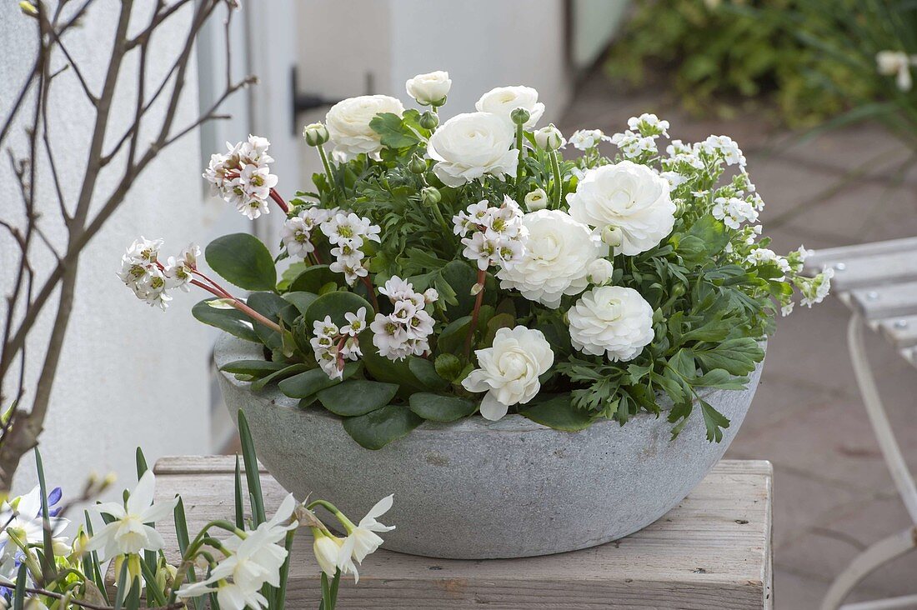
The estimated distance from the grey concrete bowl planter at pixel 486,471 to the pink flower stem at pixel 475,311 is 111mm.
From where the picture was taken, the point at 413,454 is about 1156mm away.
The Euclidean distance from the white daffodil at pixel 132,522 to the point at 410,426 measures 216mm.
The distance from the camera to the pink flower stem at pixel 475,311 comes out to 1155mm.
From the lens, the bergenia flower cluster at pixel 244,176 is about 1155mm away.
